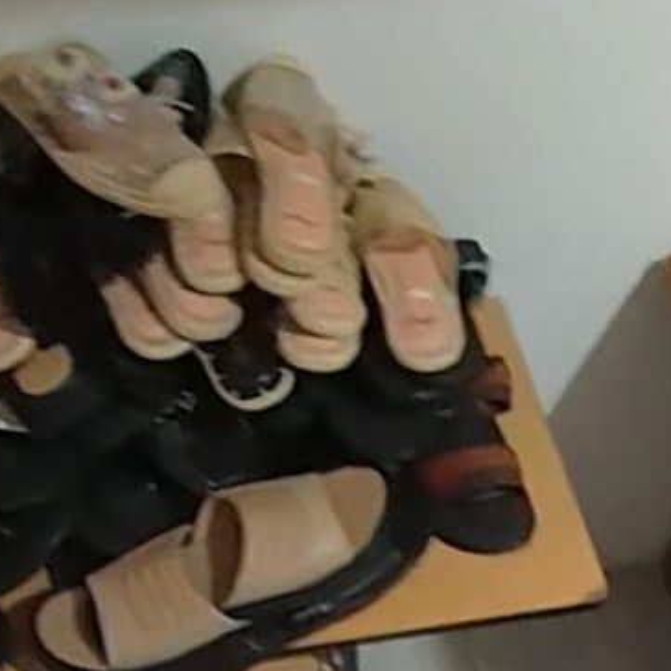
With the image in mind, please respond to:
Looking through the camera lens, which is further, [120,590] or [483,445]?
[483,445]

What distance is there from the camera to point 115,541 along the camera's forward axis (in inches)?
37.01

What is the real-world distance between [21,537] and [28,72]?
38.5 centimetres

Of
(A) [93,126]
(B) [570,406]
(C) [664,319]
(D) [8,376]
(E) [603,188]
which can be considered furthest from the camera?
(B) [570,406]

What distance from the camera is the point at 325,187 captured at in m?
0.861

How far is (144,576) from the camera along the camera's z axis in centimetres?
85.7

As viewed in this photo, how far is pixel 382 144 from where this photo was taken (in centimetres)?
109.3

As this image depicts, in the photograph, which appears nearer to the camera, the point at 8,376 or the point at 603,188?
the point at 8,376

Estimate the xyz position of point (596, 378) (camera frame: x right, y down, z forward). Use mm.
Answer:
(340, 57, 1356)

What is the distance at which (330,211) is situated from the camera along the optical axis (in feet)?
2.829

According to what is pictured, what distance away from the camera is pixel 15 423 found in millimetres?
880

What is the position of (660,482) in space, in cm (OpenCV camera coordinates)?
(46.4, 20.9, 147.7)

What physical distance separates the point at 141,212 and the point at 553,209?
55.0 centimetres

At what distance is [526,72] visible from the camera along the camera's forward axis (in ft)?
3.376

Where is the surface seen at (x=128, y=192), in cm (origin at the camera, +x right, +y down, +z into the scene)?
(-15.3, -10.6, 78.4)

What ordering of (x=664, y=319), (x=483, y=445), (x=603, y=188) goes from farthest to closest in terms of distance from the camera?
1. (x=664, y=319)
2. (x=603, y=188)
3. (x=483, y=445)

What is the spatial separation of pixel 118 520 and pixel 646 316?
69.2cm

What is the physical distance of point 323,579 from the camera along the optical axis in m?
0.849

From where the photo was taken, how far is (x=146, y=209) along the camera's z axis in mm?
775

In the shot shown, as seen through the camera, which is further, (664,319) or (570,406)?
(570,406)

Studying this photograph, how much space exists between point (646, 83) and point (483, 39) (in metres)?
0.187

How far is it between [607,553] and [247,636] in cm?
91.5

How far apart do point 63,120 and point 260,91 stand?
170mm
